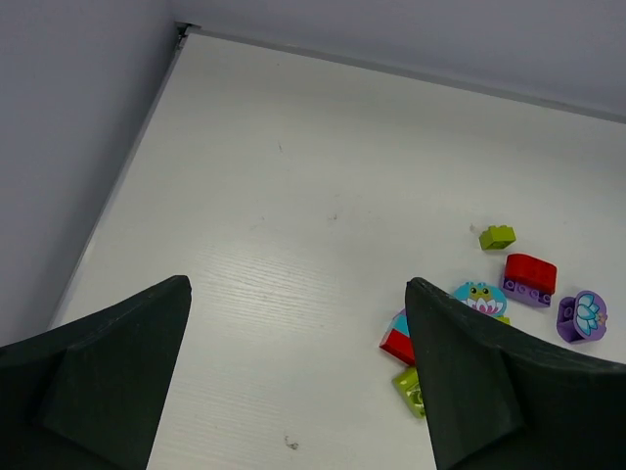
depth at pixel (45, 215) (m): 0.444
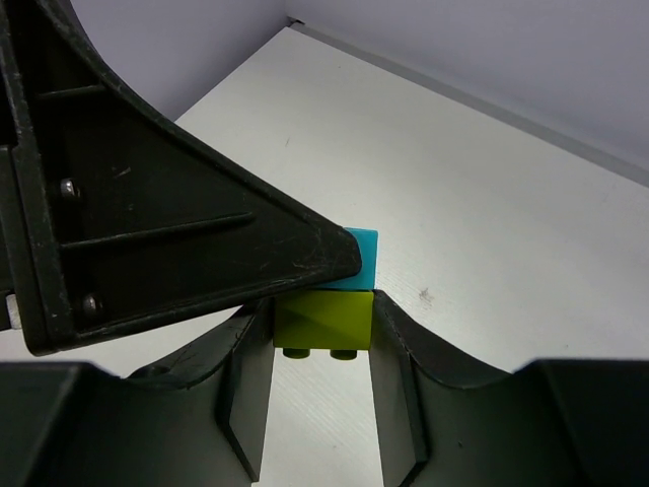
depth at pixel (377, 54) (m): 0.632
